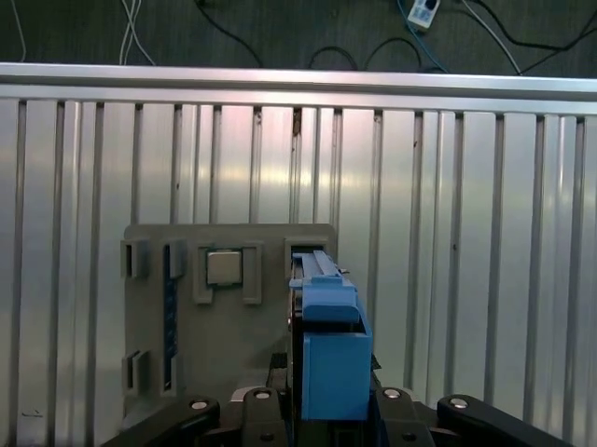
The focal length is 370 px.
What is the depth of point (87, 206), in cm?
37.2
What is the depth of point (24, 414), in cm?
37.3
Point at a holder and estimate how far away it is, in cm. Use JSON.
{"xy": [225, 318], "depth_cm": 36.0}
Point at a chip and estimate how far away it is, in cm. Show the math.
Position in the image: (225, 266)
Edge pixels: (224, 250), (224, 285)
Apparent size = 285 − 250 = 35 px
Physical size ≈ 3.4 cm
Distance from the camera = focal length × physical size / apparent size = 370 × 3.4 / 35 = 35.9 cm
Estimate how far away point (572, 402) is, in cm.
36.3
